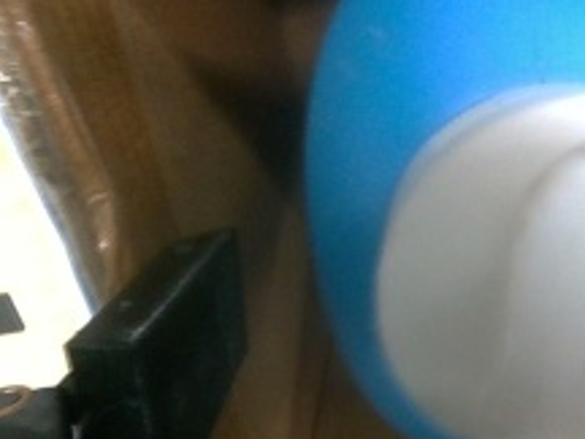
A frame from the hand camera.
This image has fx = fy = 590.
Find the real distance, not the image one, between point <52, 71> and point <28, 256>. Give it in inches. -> About 9.5 inches
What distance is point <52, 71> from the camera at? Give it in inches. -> About 3.1 inches
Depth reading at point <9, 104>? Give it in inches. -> About 3.0 inches
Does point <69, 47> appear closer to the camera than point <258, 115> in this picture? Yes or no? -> Yes
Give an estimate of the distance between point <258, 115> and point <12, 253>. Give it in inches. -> About 7.3 inches
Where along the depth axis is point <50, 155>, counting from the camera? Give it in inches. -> About 3.1 inches
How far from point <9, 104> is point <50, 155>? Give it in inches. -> About 0.3 inches
